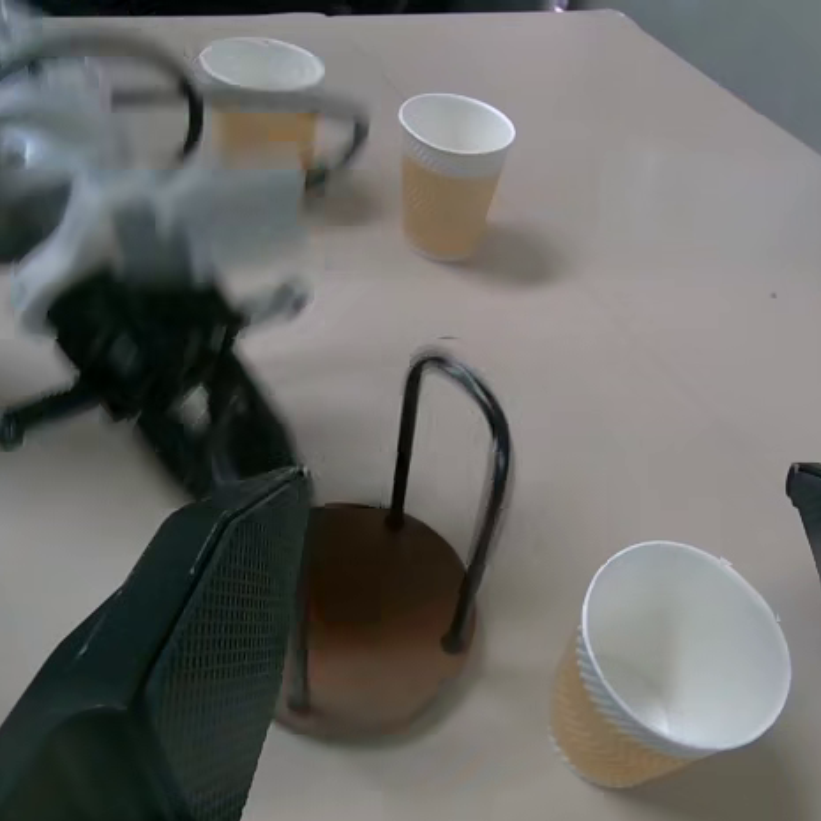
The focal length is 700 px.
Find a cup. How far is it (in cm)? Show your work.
Pixel: (673, 671)
Opposite edges: (551, 697), (773, 613)
Size in the image = sqrt((773 - 551)**2 + (697 - 613)**2) = 237 px
Actual size ~ 8.9 cm
Depth = focal length * actual size / size in the image = 700 * 8.9 / 237 = 26.3 cm
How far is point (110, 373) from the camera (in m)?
0.229
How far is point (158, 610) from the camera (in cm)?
6.4
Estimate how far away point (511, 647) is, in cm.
30.4
